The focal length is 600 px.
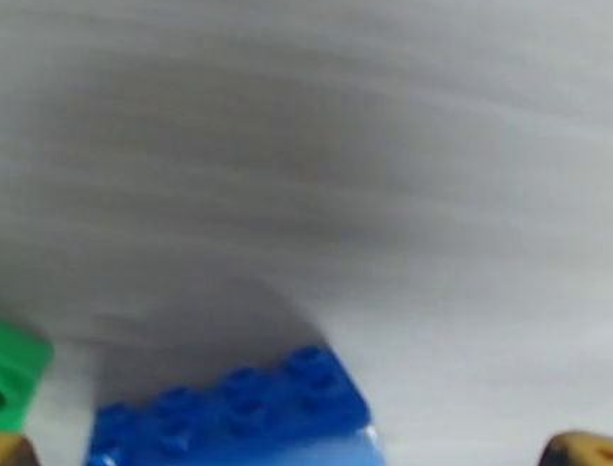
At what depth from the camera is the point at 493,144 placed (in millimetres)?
147

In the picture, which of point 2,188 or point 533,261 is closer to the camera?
point 2,188

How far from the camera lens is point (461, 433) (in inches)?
6.37

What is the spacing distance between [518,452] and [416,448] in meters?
0.04

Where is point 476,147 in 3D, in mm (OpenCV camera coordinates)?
(43, -21, 146)

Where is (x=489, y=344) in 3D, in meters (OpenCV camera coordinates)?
(0.051, 0.031, 0.158)

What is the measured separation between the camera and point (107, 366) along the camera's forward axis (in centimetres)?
13.6

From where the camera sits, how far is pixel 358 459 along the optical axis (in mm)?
118

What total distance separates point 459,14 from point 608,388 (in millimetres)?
127

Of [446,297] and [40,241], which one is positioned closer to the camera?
[40,241]

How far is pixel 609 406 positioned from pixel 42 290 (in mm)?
176

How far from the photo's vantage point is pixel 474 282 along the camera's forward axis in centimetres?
15.3

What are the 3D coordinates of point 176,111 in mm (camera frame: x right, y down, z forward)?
(-29, -27, 129)

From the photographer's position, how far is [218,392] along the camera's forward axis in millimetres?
133

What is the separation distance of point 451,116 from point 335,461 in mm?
85

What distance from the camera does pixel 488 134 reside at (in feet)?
0.48

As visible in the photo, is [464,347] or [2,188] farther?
[464,347]

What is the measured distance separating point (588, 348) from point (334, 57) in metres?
0.12

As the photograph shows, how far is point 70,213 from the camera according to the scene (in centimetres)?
12.8

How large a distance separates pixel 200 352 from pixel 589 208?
0.11 meters

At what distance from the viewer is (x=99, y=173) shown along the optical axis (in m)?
0.13
